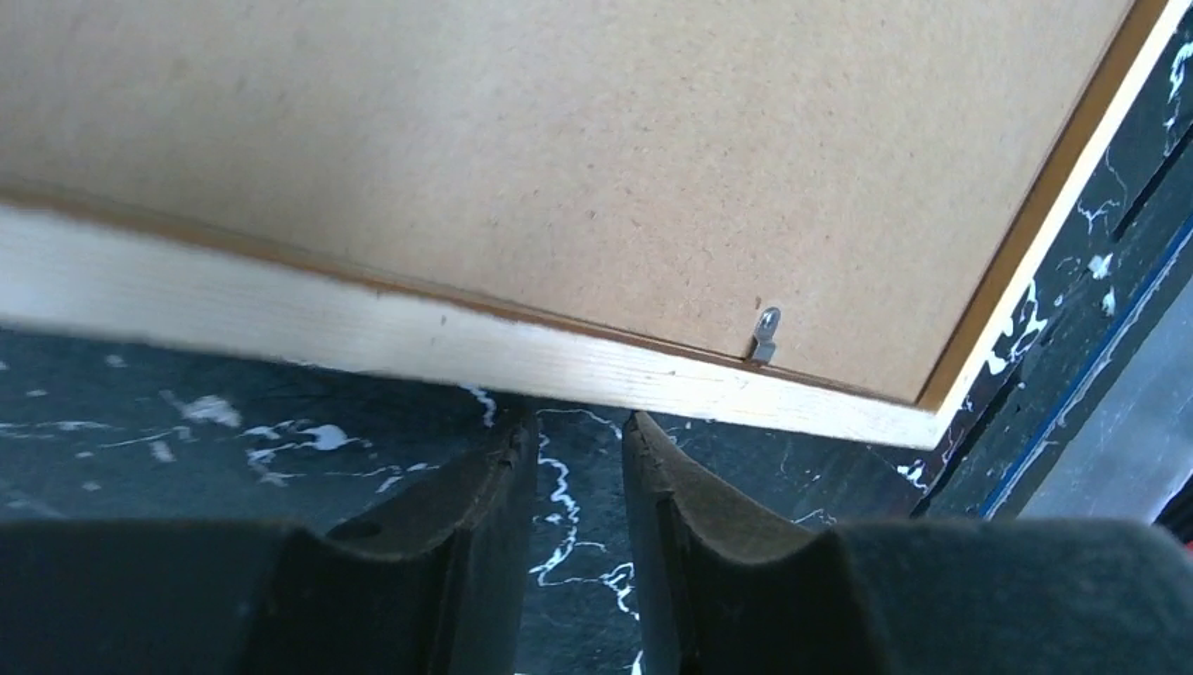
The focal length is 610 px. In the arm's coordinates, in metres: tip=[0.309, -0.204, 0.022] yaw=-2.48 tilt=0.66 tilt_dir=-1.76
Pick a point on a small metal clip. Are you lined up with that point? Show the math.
Small metal clip: pixel (768, 322)
Spot straight below the gripper: (562, 403)
Offset right in the image ≈ 0.069 m
Offset up in the image ≈ 0.007 m
Image right, in the arm's axes = (cos(yaw), sin(yaw)) = (cos(-2.48), sin(-2.48)) = (-0.789, -0.614)
Image up, in the arm's axes = (-sin(yaw), cos(yaw)) = (0.614, -0.789)
Move = offset right · image right + offset up · image up = 0.069 · (-0.789, -0.614) + 0.007 · (0.614, -0.789) = (-0.050, -0.048) m
New position = tip + move = (0.309, -0.204) + (-0.050, -0.048) = (0.259, -0.252) m
Length of the move = √((-0.050)² + (-0.048)²) = 0.069 m
Lined up (within 0.02 m)? 0.069 ≥ 0.02, so no
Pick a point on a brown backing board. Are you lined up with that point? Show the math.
Brown backing board: pixel (643, 168)
Spot straight below the gripper: (562, 403)
Offset right in the image ≈ 0.019 m
Offset up in the image ≈ 0.057 m
Image right, in the arm's axes = (cos(yaw), sin(yaw)) = (cos(-2.48), sin(-2.48)) = (-0.789, -0.614)
Image up, in the arm's axes = (-sin(yaw), cos(yaw)) = (0.614, -0.789)
Move = offset right · image right + offset up · image up = 0.019 · (-0.789, -0.614) + 0.057 · (0.614, -0.789) = (0.020, -0.057) m
New position = tip + move = (0.309, -0.204) + (0.020, -0.057) = (0.329, -0.261) m
Length of the move = √(0.020² + (-0.057)²) = 0.060 m
Lined up (within 0.02 m)? 0.060 ≥ 0.02, so no
